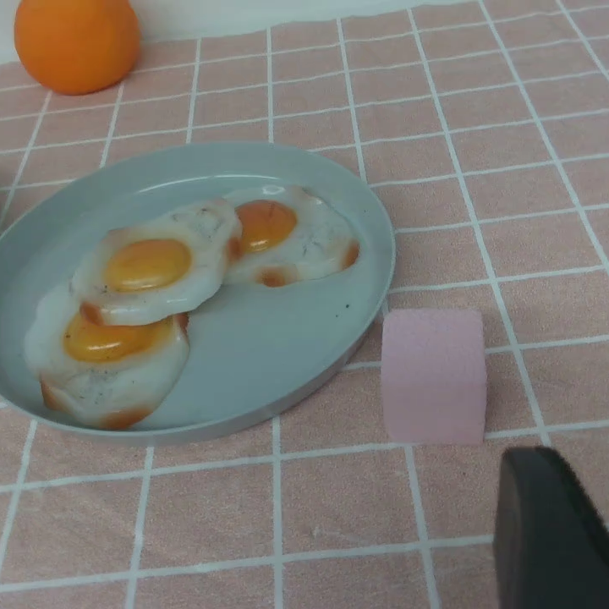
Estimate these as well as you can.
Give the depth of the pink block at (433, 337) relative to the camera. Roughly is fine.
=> roughly 26 centimeters
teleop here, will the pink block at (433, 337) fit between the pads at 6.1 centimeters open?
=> yes
